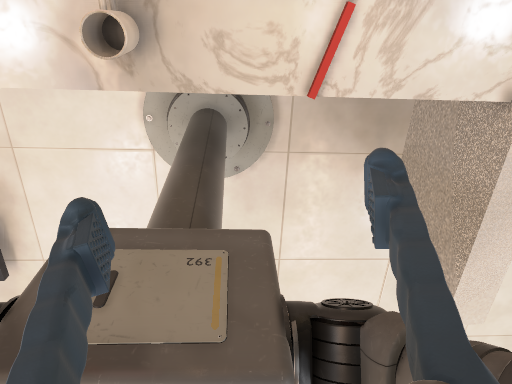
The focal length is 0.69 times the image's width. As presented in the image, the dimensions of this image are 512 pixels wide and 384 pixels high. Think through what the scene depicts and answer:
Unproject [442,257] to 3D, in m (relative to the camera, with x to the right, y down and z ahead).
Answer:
(0.491, 0.172, 0.942)

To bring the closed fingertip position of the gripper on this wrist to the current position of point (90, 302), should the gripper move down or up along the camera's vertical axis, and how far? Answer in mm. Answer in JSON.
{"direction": "down", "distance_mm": 37}

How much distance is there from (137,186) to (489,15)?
1.432m

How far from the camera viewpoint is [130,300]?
1.363ft

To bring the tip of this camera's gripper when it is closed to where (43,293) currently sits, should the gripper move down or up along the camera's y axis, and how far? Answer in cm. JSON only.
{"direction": "down", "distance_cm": 2.9}

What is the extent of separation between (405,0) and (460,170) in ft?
1.456

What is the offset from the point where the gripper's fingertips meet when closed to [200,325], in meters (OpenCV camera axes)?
(-0.050, 0.140, 0.211)

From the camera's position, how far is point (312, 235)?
183.5 cm

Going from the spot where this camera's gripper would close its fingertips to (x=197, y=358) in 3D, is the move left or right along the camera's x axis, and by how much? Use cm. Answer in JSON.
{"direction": "left", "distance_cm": 4.7}

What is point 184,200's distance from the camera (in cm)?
70.3

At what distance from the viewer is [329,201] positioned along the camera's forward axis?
1751 mm

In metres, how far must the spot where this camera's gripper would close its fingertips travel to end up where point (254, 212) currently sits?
1.581

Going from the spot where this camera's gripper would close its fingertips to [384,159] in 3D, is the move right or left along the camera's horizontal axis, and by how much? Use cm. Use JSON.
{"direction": "right", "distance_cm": 6.6}

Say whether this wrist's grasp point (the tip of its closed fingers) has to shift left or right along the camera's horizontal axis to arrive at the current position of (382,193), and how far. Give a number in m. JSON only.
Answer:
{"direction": "right", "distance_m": 0.058}

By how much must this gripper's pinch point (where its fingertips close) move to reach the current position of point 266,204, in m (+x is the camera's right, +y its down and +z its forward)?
(0.061, 0.056, 1.562)

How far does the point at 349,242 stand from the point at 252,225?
0.521 m

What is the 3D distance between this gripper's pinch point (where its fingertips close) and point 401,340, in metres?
0.275

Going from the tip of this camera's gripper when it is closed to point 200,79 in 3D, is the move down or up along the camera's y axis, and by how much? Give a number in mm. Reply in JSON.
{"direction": "up", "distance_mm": 213}

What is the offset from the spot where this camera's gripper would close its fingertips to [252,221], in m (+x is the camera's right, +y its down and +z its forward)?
(-0.007, 0.142, 1.601)

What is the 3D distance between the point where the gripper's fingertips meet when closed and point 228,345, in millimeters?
246
